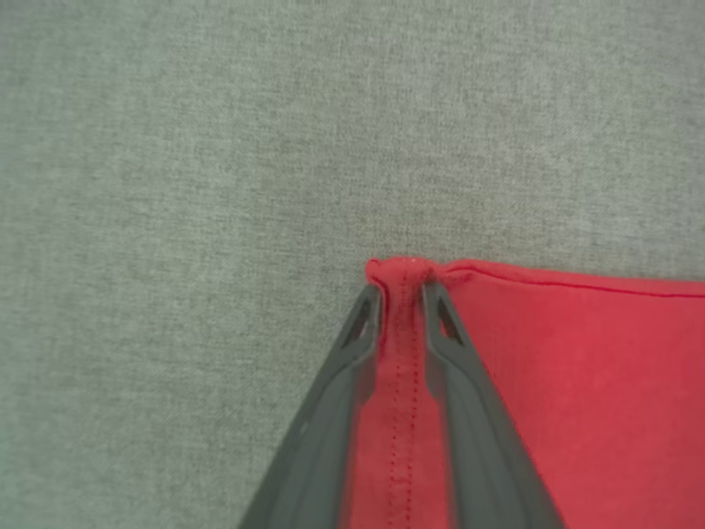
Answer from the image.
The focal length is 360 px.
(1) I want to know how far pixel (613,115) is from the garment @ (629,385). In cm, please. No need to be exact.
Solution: 8 centimetres.
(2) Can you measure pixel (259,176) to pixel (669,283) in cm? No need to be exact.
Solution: 12 centimetres.
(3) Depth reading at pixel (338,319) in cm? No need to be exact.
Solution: 10 centimetres.
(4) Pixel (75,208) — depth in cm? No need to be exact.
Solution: 11 centimetres.
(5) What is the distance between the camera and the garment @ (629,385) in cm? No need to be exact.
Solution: 9 centimetres.
